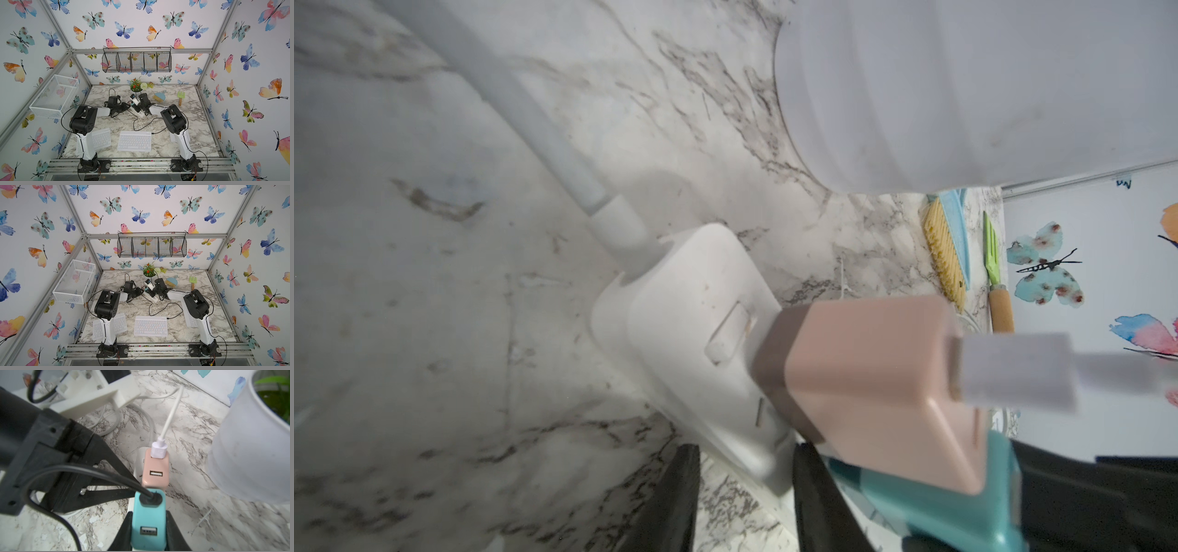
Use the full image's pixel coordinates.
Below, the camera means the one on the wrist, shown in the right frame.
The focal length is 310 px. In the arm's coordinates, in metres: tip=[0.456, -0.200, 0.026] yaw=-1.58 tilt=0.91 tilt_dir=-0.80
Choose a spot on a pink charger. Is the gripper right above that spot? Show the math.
Pink charger: pixel (868, 386)
Going straight down, the gripper lands at: (740, 455)
Offset right in the picture ≈ -0.006 m, ignoring height (the point only appears right of the landing spot because of the viewpoint)
Offset up in the picture ≈ 0.027 m
Picture right, in the arm's axes = (cos(yaw), sin(yaw)) = (cos(-1.58), sin(-1.58)) = (-0.009, -1.000)
Picture up, in the arm's axes = (-sin(yaw), cos(yaw)) = (1.000, -0.009)
Move = offset right * picture right + offset up * picture up = -0.006 * (-0.009, -1.000) + 0.027 * (1.000, -0.009) = (0.027, 0.006) m
Goal = tip + move = (0.456, -0.200) + (0.027, 0.006) = (0.483, -0.194) m
Length of the move = sqrt(0.027^2 + 0.006^2) = 0.028 m
Lined up (within 0.02 m)? 0.028 >= 0.02, so no
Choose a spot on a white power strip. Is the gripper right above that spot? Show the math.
White power strip: pixel (705, 310)
Going straight down, the gripper lands at: (740, 455)
Offset right in the picture ≈ -0.024 m
Offset up in the picture ≈ 0.041 m
Picture right, in the arm's axes = (cos(yaw), sin(yaw)) = (cos(-1.58), sin(-1.58)) = (-0.009, -1.000)
Picture up, in the arm's axes = (-sin(yaw), cos(yaw)) = (1.000, -0.009)
Move = offset right * picture right + offset up * picture up = -0.024 * (-0.009, -1.000) + 0.041 * (1.000, -0.009) = (0.041, 0.024) m
Goal = tip + move = (0.456, -0.200) + (0.041, 0.024) = (0.497, -0.176) m
Length of the move = sqrt(0.041^2 + 0.024^2) = 0.048 m
Lined up (within 0.02 m)? 0.048 >= 0.02, so no
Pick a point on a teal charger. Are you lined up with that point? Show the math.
Teal charger: pixel (938, 507)
Going straight down, the gripper lands at: (740, 455)
Offset right in the picture ≈ 0.025 m
Offset up in the picture ≈ -0.006 m
Picture right, in the arm's axes = (cos(yaw), sin(yaw)) = (cos(-1.58), sin(-1.58)) = (-0.009, -1.000)
Picture up, in the arm's axes = (-sin(yaw), cos(yaw)) = (1.000, -0.009)
Move = offset right * picture right + offset up * picture up = 0.025 * (-0.009, -1.000) + (-0.006) * (1.000, -0.009) = (-0.006, -0.025) m
Goal = tip + move = (0.456, -0.200) + (-0.006, -0.025) = (0.450, -0.225) m
Length of the move = sqrt((-0.006)^2 + (-0.025)^2) = 0.026 m
Lined up (within 0.02 m)? 0.026 >= 0.02, so no
